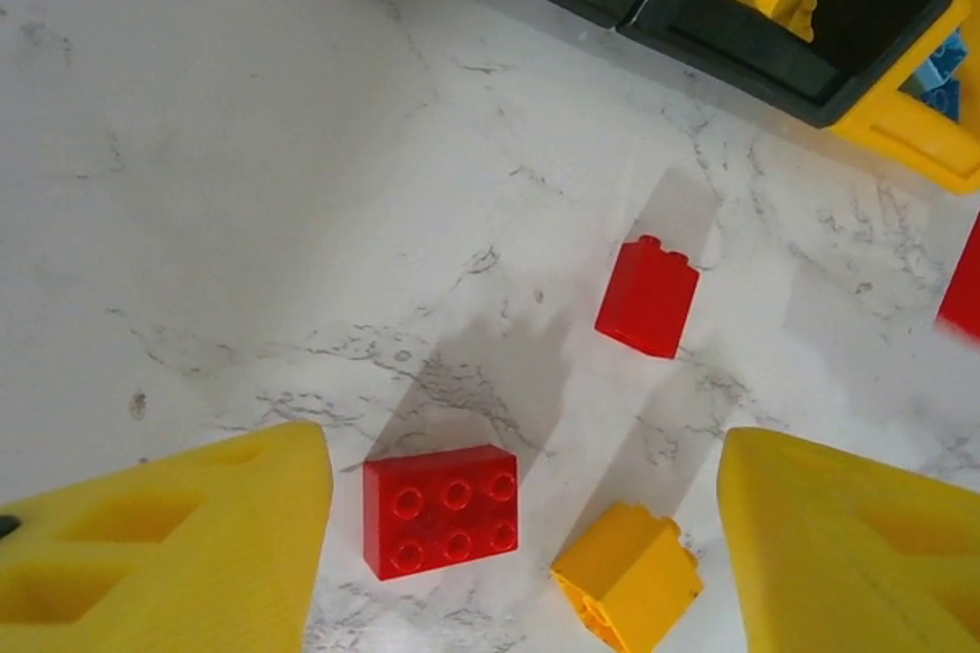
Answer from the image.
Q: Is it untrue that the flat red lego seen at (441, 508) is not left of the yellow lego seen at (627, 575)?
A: Yes
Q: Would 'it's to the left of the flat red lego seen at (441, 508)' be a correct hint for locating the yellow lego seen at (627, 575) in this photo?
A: No
